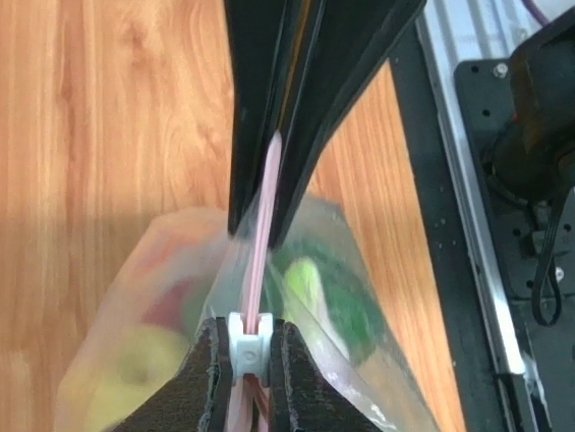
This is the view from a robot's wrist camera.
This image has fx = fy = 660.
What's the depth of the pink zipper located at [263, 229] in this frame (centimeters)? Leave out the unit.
14.1
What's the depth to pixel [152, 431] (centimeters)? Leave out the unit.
8.3
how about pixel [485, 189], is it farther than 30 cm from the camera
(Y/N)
Y
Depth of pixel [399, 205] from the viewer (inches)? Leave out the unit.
20.0
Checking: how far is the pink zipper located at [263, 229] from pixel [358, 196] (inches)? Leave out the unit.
14.5
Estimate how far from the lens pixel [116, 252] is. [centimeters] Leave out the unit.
46.6
